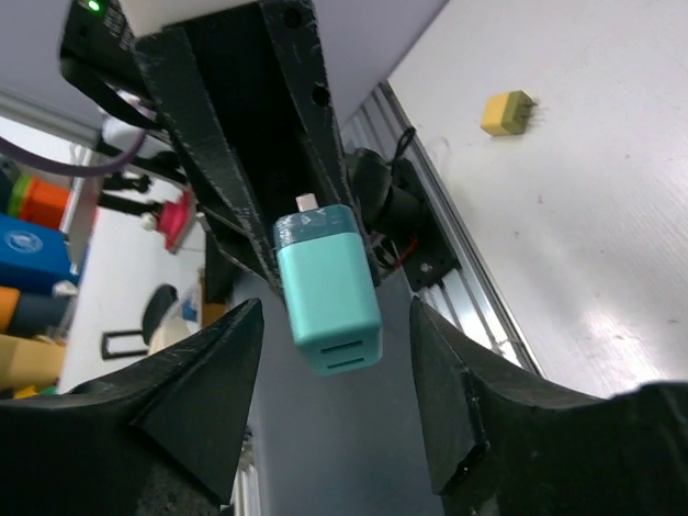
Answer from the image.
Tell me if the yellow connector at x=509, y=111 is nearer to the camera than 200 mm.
No.
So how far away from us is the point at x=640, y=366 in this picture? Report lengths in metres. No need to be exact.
0.33
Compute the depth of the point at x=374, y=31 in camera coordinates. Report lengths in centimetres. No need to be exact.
67
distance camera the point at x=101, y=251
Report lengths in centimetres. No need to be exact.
254
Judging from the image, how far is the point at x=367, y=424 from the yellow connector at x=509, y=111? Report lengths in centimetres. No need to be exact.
41
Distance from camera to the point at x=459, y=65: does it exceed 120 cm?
No.
